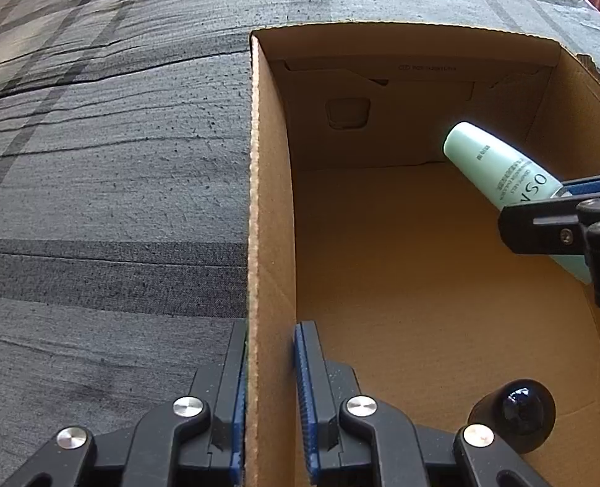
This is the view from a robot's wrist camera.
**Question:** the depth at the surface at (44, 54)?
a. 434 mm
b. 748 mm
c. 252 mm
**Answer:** a

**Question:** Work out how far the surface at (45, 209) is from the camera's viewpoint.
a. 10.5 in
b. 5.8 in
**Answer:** a

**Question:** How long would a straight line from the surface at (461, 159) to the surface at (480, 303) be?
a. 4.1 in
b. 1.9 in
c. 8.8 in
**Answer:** a

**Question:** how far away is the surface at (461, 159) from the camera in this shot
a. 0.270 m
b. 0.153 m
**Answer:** b

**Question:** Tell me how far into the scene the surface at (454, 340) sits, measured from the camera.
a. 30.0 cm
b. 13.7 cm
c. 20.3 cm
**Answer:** c

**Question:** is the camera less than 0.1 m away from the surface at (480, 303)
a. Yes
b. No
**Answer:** b

